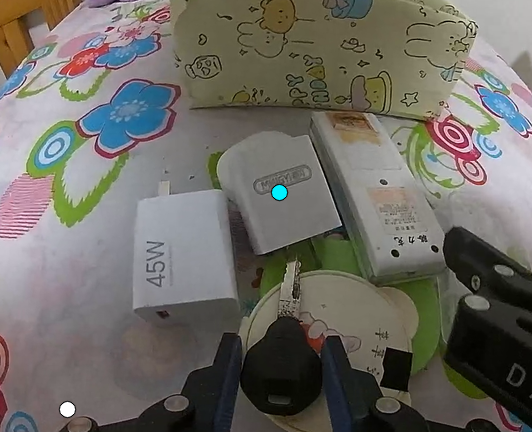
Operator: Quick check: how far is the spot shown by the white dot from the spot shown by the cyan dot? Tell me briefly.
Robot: Around 14.8 centimeters, point to point.
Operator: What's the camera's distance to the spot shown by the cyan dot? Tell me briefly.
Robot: Somewhere near 14.2 centimeters.
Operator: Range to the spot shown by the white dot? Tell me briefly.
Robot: 11.5 centimeters from the camera.
